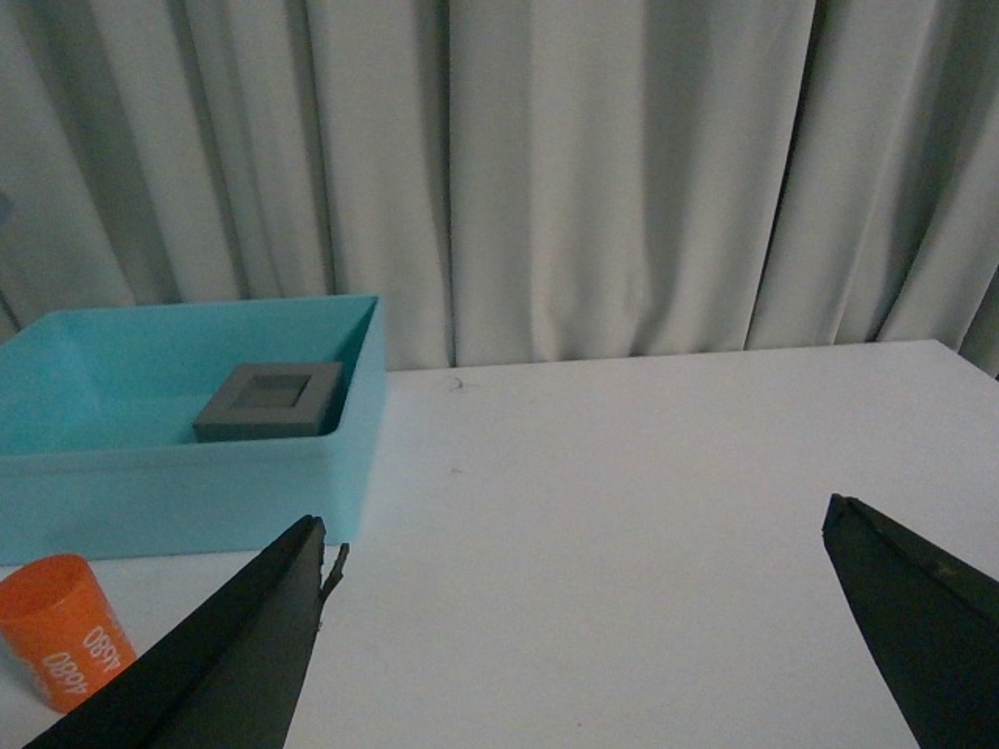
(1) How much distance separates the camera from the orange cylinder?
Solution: 32.0 cm
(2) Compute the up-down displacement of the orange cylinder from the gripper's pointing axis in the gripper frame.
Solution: Down 20.0 cm
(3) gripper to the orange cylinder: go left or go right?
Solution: Left
